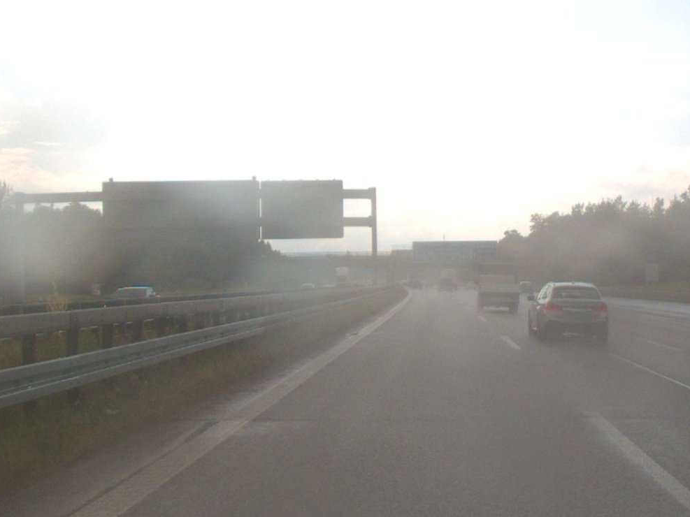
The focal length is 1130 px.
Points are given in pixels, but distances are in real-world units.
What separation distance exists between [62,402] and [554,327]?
16.8 metres

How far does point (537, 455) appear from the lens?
9.76 m

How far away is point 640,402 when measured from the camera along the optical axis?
1388 centimetres

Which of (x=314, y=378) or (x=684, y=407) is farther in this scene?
(x=314, y=378)

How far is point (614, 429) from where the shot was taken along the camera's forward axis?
37.0 ft

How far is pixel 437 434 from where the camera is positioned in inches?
442

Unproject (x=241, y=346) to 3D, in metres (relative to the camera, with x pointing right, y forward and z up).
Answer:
(-1.94, 21.81, -1.60)

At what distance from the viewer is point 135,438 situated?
11.1m

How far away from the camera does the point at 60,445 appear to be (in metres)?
10.2

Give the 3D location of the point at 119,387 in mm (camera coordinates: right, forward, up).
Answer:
(-2747, 14328, -1515)

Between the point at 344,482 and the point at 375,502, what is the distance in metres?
0.65

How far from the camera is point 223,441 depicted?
1078 cm

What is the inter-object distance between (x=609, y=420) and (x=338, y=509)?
5254 millimetres

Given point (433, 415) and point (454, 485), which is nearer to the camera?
point (454, 485)

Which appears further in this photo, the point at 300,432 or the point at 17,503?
the point at 300,432

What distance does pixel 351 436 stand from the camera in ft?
36.6

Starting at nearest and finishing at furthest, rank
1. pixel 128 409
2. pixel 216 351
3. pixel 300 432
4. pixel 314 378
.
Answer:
pixel 300 432, pixel 128 409, pixel 314 378, pixel 216 351

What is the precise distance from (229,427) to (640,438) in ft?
13.9

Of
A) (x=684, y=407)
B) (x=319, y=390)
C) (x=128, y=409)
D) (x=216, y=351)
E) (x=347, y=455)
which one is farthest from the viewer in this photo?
(x=216, y=351)

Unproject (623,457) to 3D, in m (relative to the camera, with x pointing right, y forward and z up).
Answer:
(2.42, 9.60, -1.65)

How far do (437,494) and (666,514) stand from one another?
5.50 feet

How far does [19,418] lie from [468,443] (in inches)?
164

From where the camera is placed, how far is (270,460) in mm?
9632
